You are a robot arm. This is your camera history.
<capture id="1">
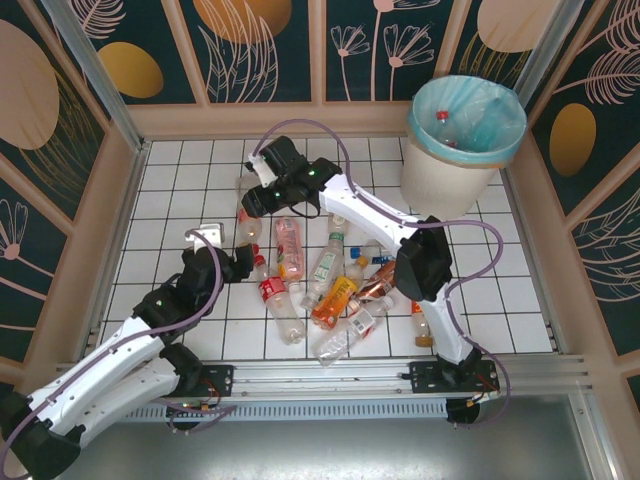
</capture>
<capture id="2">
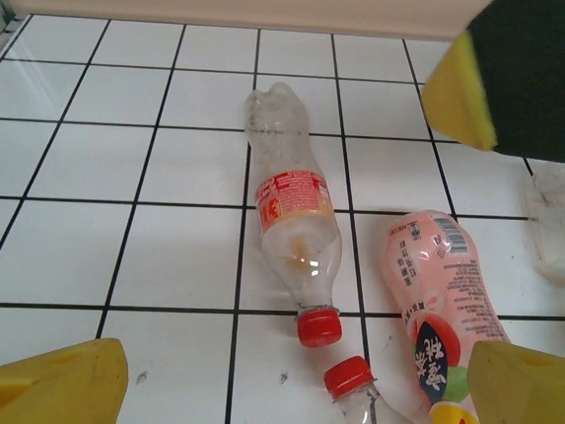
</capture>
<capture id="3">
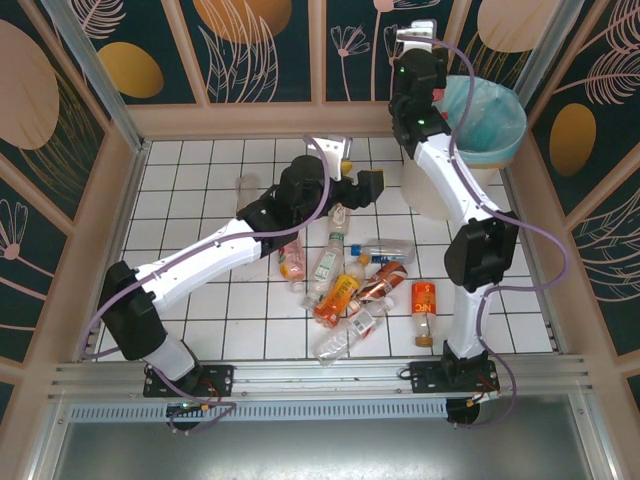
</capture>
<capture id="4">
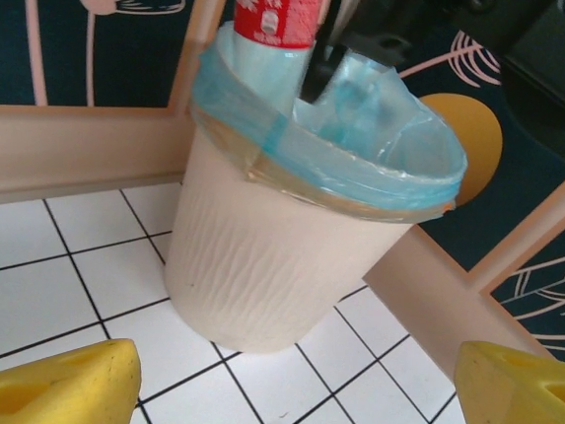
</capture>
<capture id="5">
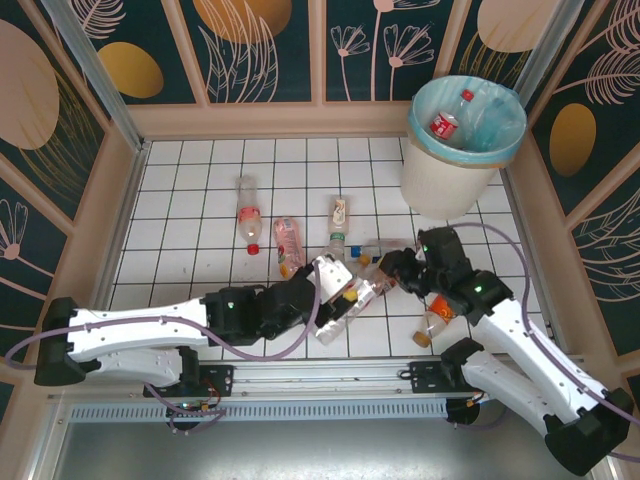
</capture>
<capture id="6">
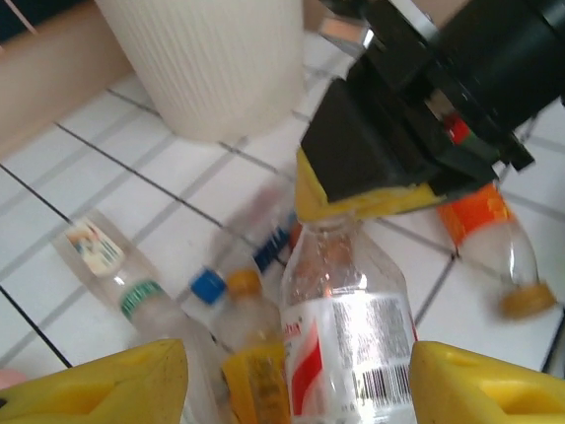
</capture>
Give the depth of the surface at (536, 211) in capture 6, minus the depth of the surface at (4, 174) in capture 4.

-10.4 cm

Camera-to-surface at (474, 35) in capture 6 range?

approximately 14.5 cm

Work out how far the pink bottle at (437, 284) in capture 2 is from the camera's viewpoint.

approximately 26.2 cm

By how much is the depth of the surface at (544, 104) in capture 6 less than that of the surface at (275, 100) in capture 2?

29.9 cm

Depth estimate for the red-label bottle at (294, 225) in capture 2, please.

approximately 28.3 cm

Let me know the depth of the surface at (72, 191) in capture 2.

approximately 36.1 cm

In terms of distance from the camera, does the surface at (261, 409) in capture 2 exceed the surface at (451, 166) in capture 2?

no

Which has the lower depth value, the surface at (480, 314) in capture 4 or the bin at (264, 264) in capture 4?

the bin at (264, 264) in capture 4

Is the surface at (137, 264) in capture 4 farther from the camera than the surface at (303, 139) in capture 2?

yes

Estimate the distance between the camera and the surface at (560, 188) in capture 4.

approximately 49.0 cm

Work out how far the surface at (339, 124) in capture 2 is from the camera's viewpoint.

approximately 43.2 cm

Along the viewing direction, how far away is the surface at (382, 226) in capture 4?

approximately 32.2 cm

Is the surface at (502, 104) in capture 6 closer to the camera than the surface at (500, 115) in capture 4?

yes

